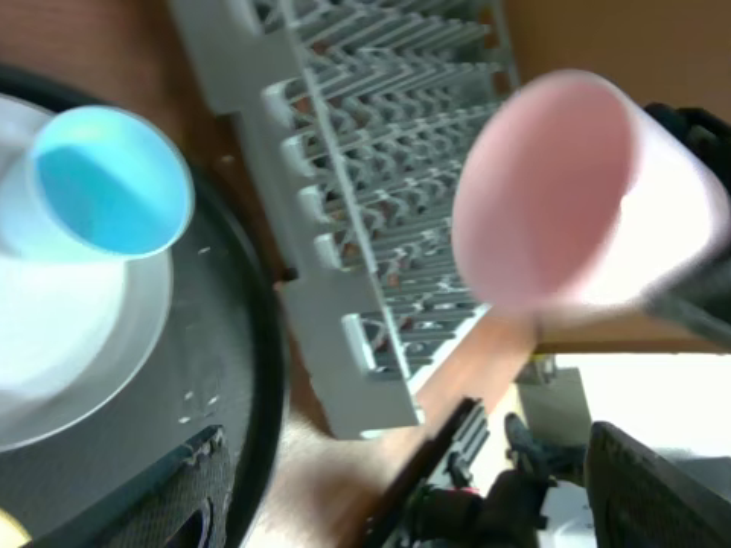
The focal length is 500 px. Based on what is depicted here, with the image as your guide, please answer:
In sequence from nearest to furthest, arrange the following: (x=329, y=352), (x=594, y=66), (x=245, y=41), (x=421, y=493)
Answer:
1. (x=245, y=41)
2. (x=329, y=352)
3. (x=421, y=493)
4. (x=594, y=66)

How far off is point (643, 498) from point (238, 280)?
1.226ft

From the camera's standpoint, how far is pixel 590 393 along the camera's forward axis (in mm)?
2509

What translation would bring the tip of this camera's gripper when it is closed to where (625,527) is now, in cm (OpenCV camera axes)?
(3.5, 0.9, -1.6)

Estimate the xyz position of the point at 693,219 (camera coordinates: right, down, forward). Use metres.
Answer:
(0.102, -0.017, 0.144)

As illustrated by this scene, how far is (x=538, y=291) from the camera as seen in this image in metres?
0.153

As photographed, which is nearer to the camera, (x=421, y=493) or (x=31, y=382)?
(x=31, y=382)

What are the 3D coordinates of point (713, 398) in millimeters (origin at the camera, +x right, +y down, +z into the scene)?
(1651, 590, 2180)

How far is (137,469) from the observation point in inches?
13.23

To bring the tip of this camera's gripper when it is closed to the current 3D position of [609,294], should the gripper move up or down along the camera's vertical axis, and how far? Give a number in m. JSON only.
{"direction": "up", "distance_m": 0.027}

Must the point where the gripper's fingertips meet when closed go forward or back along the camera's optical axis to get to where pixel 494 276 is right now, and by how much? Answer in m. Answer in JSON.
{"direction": "forward", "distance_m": 0.071}

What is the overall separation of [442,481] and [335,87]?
0.447 meters

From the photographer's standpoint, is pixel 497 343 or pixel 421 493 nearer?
pixel 421 493

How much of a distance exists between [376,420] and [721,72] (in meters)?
0.664

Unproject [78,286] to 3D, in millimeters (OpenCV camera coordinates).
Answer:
(-176, 8, 321)

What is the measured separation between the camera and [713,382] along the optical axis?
216.2 centimetres

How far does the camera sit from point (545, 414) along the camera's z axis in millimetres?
2705

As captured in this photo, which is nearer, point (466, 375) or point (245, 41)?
point (245, 41)

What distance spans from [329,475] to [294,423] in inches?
2.69

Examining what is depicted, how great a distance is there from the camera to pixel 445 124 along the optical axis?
67.8 centimetres

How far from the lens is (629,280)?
146 millimetres

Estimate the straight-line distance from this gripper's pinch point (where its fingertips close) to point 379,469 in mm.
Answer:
465

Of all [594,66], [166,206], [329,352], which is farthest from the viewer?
[594,66]

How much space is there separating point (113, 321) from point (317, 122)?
0.639ft

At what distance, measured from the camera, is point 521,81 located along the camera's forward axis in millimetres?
772

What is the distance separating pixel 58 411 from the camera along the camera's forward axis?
0.968ft

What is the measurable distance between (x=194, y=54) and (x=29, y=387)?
270 millimetres
